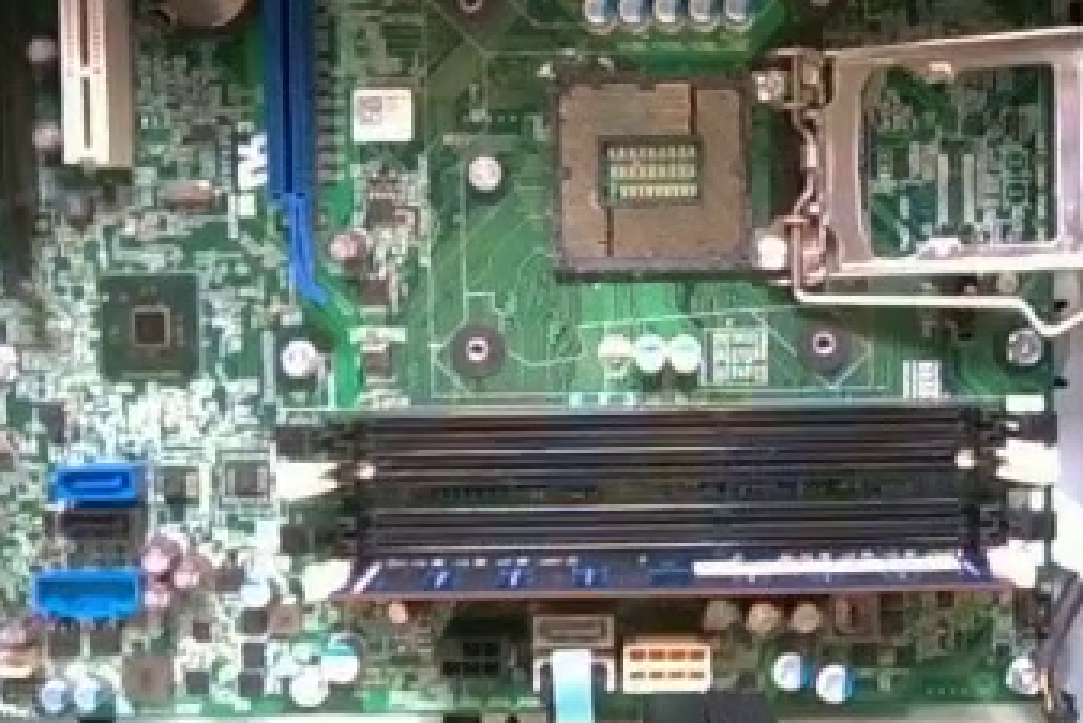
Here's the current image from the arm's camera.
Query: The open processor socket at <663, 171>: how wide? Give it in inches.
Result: About 1.6 inches
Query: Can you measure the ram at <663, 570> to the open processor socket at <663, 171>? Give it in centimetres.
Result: About 8.4 centimetres
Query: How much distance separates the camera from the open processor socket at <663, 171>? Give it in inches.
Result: About 10.8 inches
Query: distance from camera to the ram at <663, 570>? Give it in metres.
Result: About 0.259 metres
